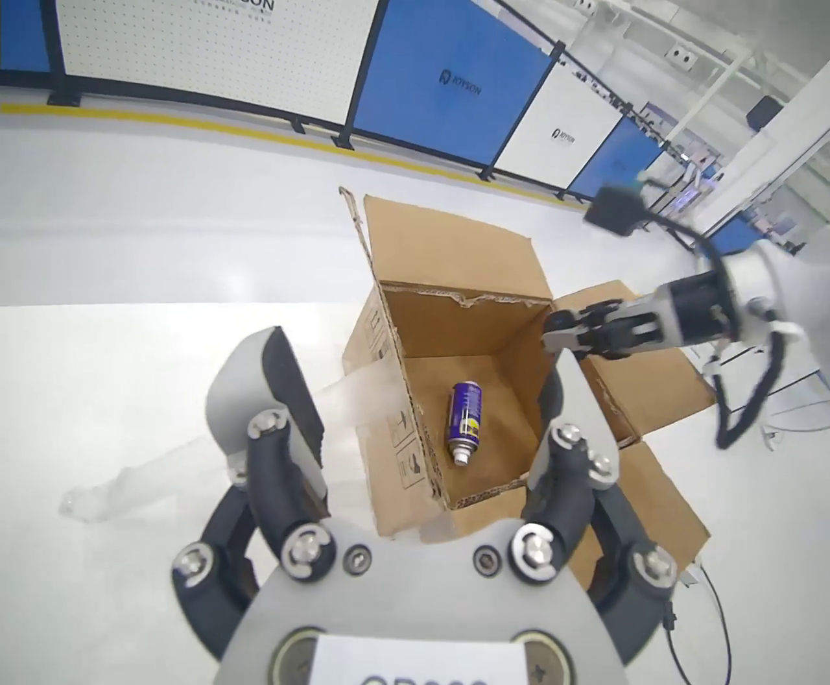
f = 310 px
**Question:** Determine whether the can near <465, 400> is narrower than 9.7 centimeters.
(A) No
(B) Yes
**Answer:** (B)

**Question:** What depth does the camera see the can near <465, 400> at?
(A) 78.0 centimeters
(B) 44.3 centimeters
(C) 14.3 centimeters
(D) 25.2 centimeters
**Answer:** (B)

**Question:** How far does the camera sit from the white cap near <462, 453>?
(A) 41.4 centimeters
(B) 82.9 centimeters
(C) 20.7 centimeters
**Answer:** (A)

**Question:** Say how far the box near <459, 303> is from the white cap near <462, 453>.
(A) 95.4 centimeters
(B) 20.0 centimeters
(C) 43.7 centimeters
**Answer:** (B)

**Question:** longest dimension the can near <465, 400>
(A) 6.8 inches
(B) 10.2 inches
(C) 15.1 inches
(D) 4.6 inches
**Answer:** (D)

